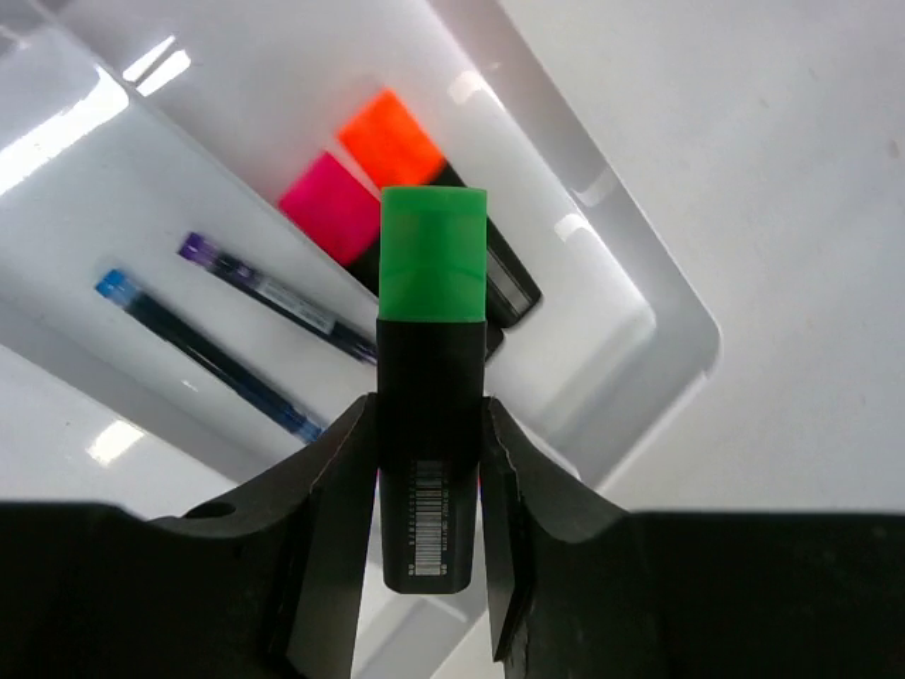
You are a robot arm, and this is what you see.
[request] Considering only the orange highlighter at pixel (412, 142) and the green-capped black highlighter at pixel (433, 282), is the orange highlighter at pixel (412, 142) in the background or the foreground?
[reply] the background
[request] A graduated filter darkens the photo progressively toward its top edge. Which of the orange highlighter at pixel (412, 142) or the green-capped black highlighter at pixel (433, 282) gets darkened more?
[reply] the orange highlighter
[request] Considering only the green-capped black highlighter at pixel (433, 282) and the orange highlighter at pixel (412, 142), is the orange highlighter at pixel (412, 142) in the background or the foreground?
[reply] the background
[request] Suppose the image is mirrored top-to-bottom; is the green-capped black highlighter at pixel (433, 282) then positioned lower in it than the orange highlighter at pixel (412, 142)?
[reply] no
